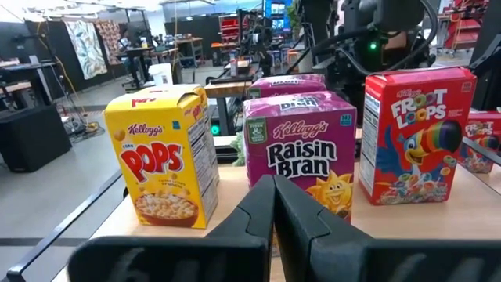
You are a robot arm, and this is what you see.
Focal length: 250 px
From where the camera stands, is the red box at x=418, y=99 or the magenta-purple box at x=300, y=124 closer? the magenta-purple box
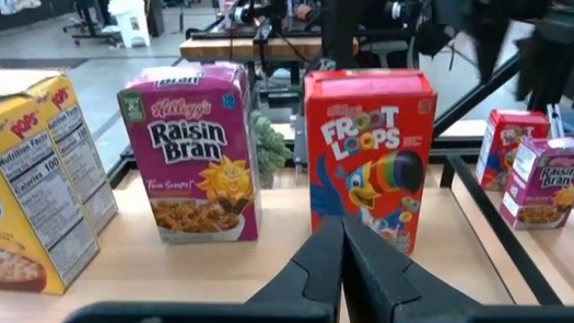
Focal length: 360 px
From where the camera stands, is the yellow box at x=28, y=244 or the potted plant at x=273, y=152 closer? the yellow box
